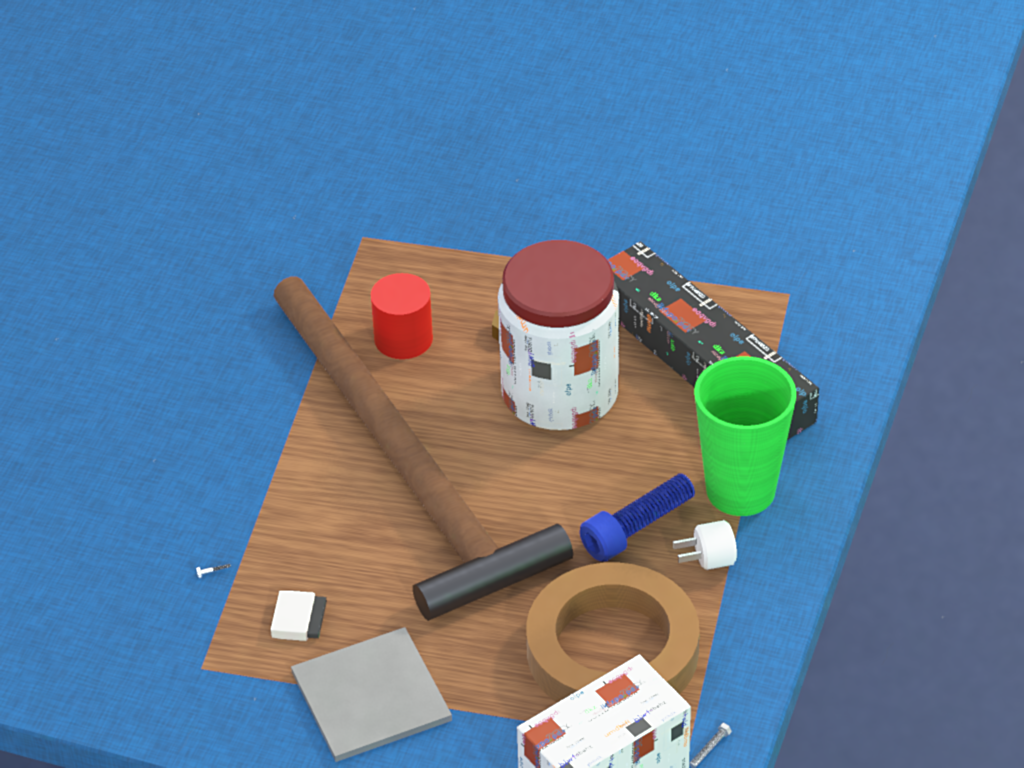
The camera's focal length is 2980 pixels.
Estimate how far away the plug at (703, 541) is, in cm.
196.4
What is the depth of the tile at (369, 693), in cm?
197.1
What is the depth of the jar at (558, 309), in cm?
212.9
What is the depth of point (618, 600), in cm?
200.7
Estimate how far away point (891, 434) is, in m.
3.076
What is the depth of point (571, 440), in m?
2.122
